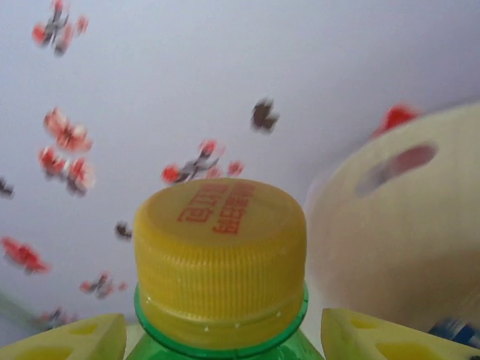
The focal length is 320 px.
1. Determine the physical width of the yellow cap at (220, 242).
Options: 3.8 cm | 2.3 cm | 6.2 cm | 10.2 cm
3.8 cm
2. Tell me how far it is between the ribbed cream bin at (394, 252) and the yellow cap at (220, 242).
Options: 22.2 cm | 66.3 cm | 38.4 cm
38.4 cm
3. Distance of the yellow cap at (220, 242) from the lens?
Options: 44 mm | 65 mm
65 mm
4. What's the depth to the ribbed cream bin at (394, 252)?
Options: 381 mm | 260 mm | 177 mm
381 mm
